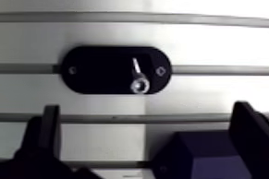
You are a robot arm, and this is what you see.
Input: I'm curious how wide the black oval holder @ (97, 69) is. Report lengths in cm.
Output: 4.5cm.
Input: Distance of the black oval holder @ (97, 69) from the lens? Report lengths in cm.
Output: 33.0cm.
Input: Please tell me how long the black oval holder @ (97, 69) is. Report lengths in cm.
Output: 10.9cm.
